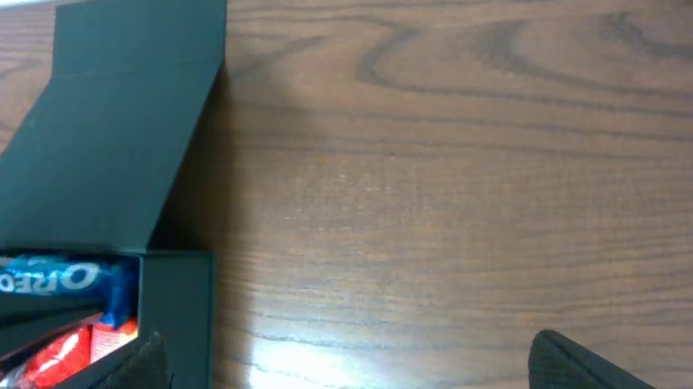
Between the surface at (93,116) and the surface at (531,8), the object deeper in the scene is the surface at (93,116).
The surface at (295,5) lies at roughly 14.1 in from the camera.
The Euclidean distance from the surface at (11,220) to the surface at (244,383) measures 8.8 in.
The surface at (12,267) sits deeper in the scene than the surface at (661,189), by 1.7 in.
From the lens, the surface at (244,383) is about 13.3 in away.
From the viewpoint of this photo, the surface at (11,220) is 13.0 in away.
